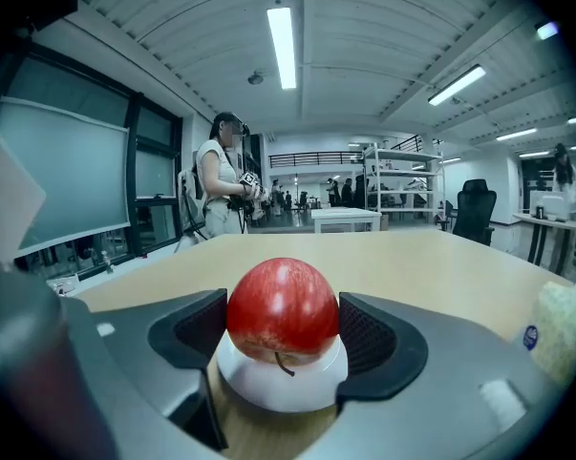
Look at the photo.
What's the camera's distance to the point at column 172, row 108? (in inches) Looking through the camera, the point at column 172, row 108 is about 54.4 in away.
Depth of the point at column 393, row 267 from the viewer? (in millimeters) From where the picture was taken, the point at column 393, row 267 is about 248 mm away.
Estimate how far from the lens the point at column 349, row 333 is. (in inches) The point at column 349, row 333 has a depth from the camera of 2.9 in.
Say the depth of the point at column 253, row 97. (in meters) Measured from the camera, the point at column 253, row 97 is 1.935 m away.
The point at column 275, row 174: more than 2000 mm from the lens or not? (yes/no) Yes
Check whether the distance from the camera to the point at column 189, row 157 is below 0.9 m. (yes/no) No
